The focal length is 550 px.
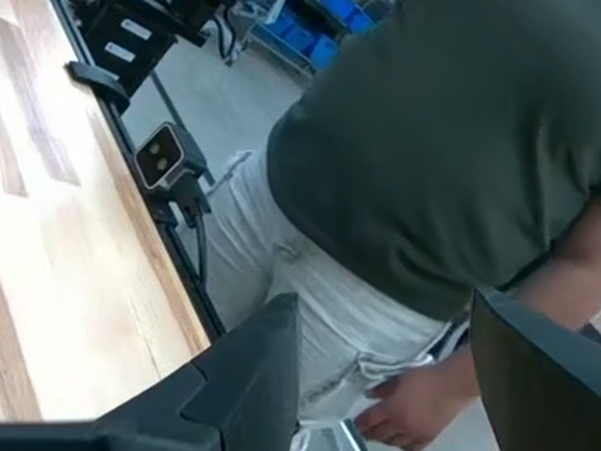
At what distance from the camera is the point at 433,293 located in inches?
22.03

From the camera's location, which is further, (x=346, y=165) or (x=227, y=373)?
(x=346, y=165)

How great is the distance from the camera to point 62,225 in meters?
0.336

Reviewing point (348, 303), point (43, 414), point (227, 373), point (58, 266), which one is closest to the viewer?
point (227, 373)

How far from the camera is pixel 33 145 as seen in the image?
37.2 centimetres

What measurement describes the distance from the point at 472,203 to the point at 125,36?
1.759ft

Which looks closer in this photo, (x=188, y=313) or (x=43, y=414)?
(x=43, y=414)

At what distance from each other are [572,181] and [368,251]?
206 millimetres

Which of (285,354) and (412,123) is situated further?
(412,123)

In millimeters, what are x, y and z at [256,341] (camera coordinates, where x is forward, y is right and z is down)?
(82, -6, 17)

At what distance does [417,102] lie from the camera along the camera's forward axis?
52.4 centimetres

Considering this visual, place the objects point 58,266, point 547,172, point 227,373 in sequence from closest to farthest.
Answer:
point 227,373, point 58,266, point 547,172

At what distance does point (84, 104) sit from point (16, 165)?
0.127 metres

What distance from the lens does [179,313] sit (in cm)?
35.3

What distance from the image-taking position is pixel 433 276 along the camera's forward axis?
21.71 inches

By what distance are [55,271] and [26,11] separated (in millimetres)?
313

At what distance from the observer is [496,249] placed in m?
0.527

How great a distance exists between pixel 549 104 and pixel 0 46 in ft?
1.499

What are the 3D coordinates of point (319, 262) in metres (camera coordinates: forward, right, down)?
(0.576, 0.020, 0.039)

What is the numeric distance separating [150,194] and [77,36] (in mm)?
223

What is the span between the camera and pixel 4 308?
0.266 m

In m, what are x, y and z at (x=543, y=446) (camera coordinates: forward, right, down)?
(0.075, 0.034, 0.031)

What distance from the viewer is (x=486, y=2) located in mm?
501
